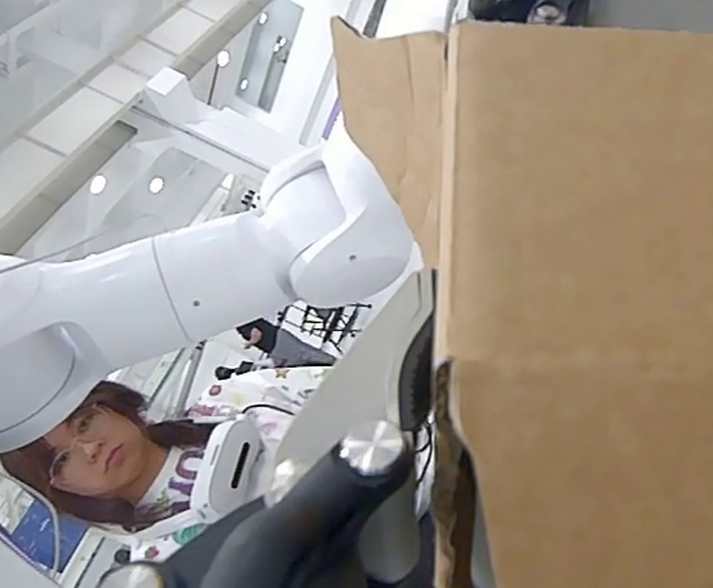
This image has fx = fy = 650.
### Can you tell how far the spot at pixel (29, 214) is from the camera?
504.9 cm

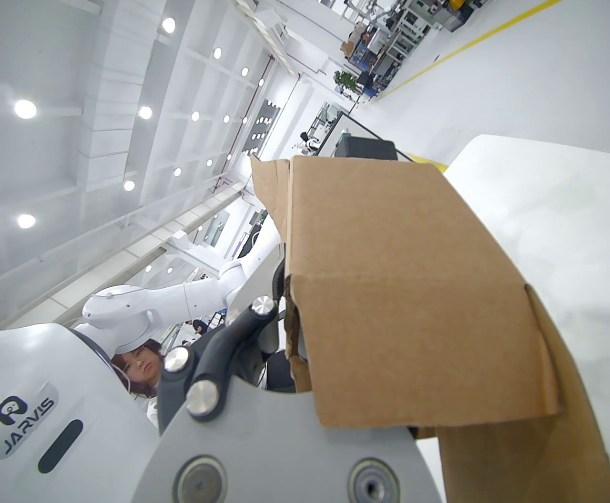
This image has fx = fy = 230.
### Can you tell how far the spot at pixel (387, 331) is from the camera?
6.0 cm

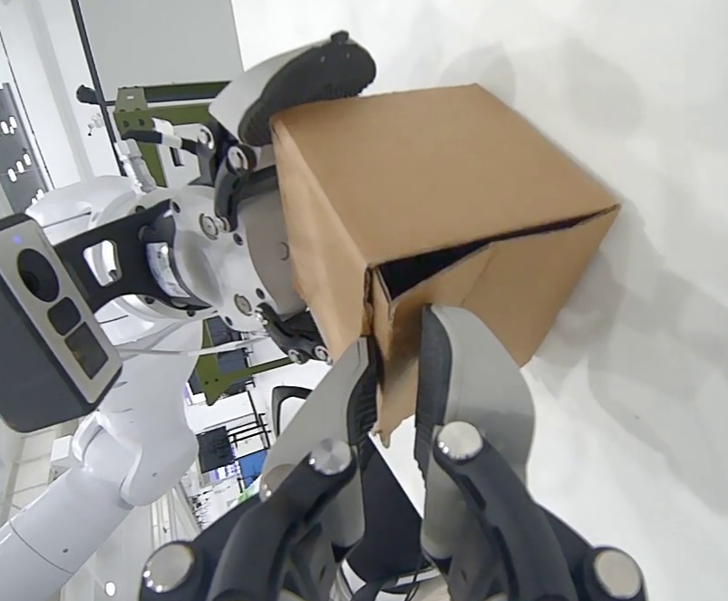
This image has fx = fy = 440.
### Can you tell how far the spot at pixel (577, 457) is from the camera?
17.2 cm

